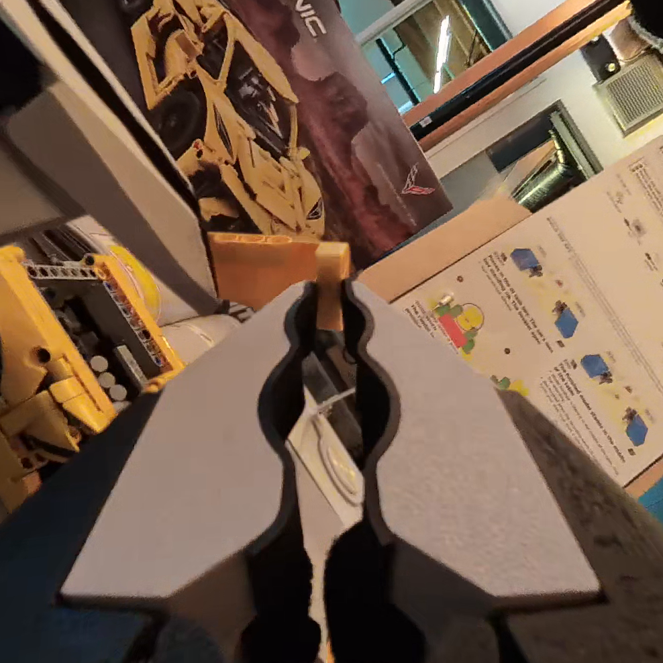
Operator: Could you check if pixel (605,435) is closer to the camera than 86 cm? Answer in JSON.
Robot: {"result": true}
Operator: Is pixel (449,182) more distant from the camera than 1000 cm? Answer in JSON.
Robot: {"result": false}
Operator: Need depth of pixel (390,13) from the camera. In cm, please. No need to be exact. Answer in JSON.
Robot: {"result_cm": 375}
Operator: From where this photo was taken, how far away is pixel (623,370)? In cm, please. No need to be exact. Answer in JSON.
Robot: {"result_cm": 56}
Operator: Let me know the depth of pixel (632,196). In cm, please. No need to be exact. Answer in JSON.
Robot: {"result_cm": 61}
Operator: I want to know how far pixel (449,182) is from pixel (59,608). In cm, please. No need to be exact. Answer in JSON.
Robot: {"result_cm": 417}
